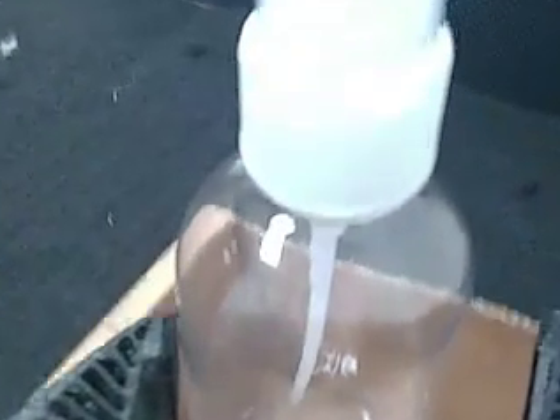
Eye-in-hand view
Query: Find the depth of the spot at (133, 117).
Result: 244 millimeters
Query: How far off is the spot at (39, 45) from whoever took this picture?
Result: 266 millimeters
Query: Let me know whether the spot at (68, 285) is farther from the camera than 100 millimeters.
Result: yes
Query: Between the spot at (39, 45) and the spot at (299, 403), what's the distance?
Result: 194 millimeters
Query: Is the spot at (295, 232) less than 60 millimeters from the camera?
Result: no
Query: Tell me if the spot at (46, 157) is nearer to the camera than 300 millimeters.
Result: yes
Query: Does the spot at (68, 300) sit beyond the 500 millimeters mark from the camera?
Result: no
